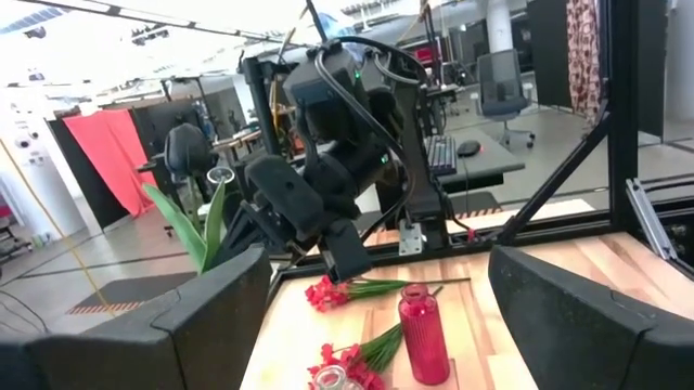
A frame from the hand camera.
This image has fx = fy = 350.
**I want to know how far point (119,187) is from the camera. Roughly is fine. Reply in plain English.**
Depth: 505 cm.

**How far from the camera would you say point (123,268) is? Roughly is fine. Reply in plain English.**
I'd estimate 363 cm.

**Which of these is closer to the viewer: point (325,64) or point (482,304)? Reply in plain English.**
Point (325,64), I think.

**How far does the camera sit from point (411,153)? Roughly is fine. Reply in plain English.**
Roughly 66 cm from the viewpoint.

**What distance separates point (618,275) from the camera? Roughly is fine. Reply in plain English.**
Point (618,275) sits about 57 cm away.

